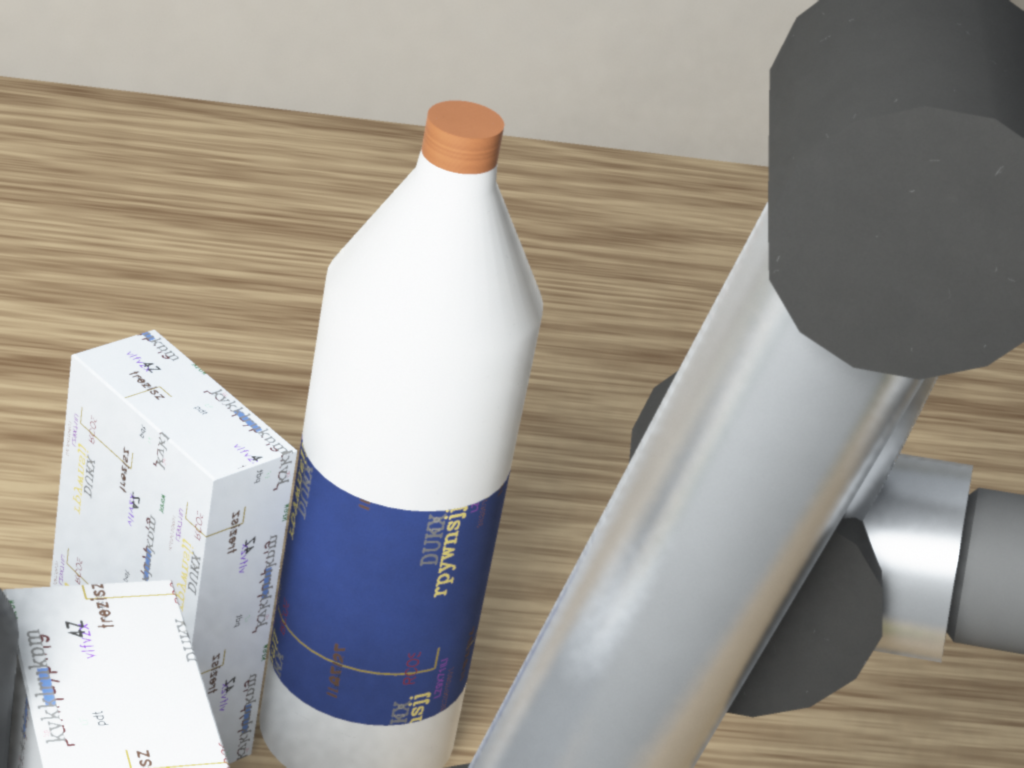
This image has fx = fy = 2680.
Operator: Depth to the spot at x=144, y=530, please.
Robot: Somewhere near 1109 millimetres.
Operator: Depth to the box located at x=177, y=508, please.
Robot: Somewhere near 1085 millimetres.
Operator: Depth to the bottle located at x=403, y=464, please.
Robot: Somewhere near 1070 millimetres.
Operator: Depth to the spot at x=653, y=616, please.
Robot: Somewhere near 847 millimetres.
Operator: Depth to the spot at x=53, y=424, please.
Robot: Somewhere near 1355 millimetres.
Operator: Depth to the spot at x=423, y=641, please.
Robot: Somewhere near 1125 millimetres.
